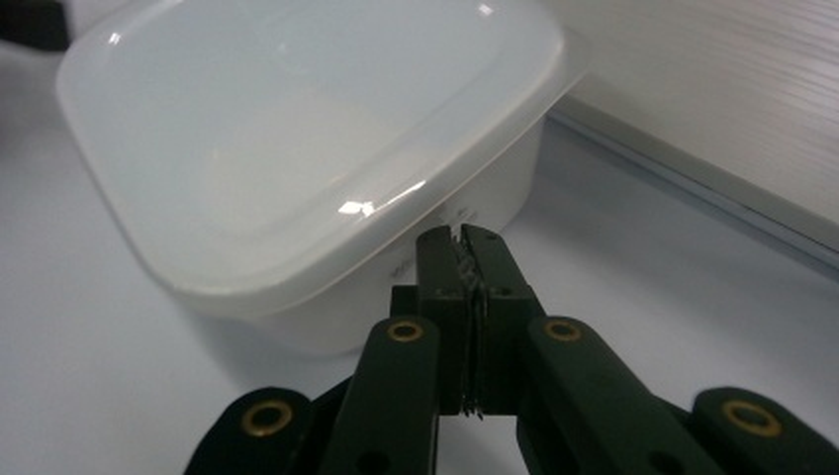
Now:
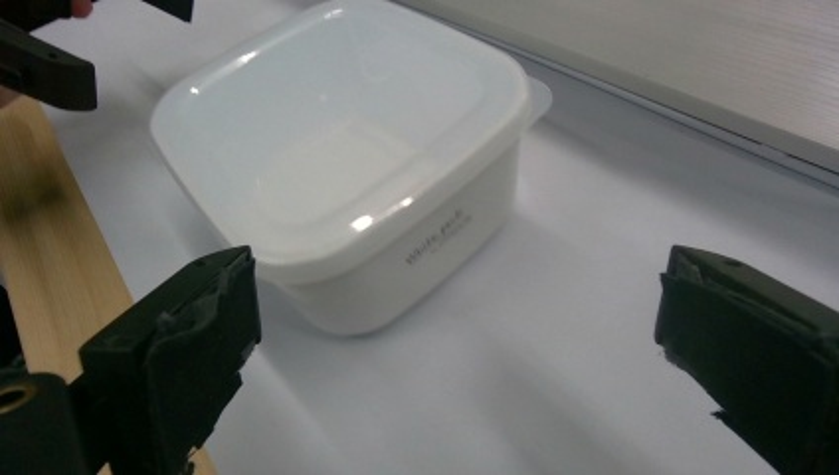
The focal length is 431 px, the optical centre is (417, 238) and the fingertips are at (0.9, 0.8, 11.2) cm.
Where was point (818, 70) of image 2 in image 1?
[787, 85]
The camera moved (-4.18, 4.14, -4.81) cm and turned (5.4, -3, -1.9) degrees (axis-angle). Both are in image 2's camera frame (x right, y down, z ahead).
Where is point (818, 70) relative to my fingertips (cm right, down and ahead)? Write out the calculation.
Match in image 1: (787, 85)
Lens distortion: small
Corrected for the turn = (787, 85) rotated by (-5.4, 3, 1.9) degrees = (821, 136)
Disparity in y = 136 - 70 = 66 px
Pixels from centre = 136 - 238 = -102 px
Depth = (focal length * move down - pixels from centre * move ahead) / disparity = (431 * 4.14 - (-102) * (-4.81)) / 66 = (1784.34 - 490.62) / 66 = 1293.72 / 66 = 19.6 cm
Right of the camera ~ 18.4 cm
Down from the camera ~ -7.7 cm
Offset = (right, down, depth) - fingertips = (18.4, -7.7, 19.6) - (0.9, 0.8, 11.2) = (17.5, -8.5, 8.4) cm
Would the fingertips close on that exact spot? no
